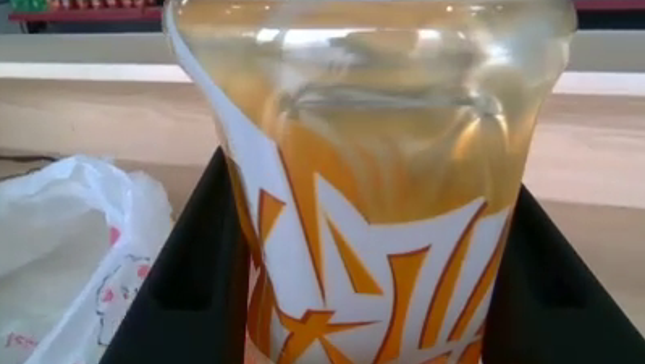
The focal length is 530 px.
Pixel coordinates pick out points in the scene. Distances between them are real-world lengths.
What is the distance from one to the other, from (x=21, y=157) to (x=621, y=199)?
0.726m

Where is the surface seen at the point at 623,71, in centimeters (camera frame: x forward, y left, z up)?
(44.6, -25.5, 9.3)

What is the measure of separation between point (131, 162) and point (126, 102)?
0.081m

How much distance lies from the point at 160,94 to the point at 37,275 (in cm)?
25.5

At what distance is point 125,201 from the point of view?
14.51 inches

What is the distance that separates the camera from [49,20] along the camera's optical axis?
2093 mm

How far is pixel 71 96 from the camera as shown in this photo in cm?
66.7

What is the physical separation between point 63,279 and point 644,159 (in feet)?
1.696

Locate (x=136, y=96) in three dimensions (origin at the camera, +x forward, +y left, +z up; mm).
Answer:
(632, 222, 103)

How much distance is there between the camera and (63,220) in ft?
1.534

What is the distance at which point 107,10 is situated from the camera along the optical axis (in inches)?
80.99

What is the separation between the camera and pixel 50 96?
2.226 ft

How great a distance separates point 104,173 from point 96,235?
0.097 meters

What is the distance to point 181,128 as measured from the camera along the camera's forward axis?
631mm

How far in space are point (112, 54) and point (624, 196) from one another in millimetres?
570

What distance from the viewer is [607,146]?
1.589 feet

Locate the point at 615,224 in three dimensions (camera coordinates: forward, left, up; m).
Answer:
(0.464, -0.256, -0.037)

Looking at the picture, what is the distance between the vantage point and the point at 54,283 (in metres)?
0.432
